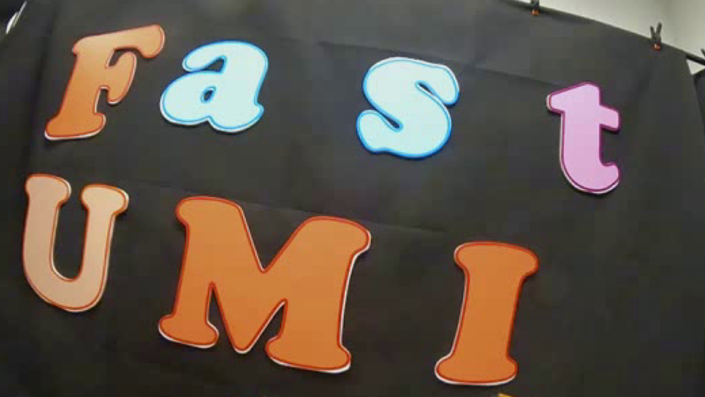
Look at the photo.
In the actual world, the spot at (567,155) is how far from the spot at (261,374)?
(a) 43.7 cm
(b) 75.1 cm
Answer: b
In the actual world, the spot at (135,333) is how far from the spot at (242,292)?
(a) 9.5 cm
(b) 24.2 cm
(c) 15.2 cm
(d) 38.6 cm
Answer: b
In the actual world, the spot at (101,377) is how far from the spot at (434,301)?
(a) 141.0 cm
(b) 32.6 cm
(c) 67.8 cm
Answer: c
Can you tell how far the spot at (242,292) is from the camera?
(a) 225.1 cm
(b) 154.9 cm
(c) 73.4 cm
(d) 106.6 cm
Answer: c
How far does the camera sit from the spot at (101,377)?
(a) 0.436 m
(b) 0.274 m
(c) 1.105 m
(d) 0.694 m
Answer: d
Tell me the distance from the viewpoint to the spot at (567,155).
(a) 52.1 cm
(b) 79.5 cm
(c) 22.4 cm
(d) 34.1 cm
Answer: b
